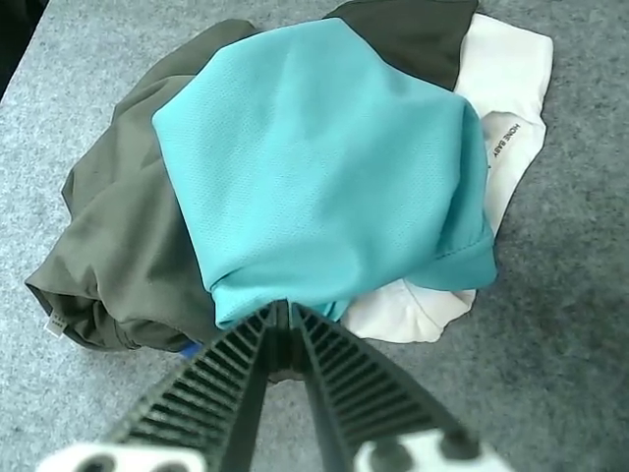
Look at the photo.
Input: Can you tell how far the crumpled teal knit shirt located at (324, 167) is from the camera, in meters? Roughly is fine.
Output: 0.20 meters
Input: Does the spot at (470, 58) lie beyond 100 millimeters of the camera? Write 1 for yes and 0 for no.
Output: 1
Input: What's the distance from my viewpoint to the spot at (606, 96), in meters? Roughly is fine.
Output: 0.28 meters
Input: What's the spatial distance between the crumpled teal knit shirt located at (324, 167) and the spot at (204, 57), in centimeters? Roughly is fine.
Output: 20 centimeters
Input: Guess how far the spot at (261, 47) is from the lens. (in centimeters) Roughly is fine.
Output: 21 centimeters
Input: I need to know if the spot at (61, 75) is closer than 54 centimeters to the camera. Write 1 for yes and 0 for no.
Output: 1
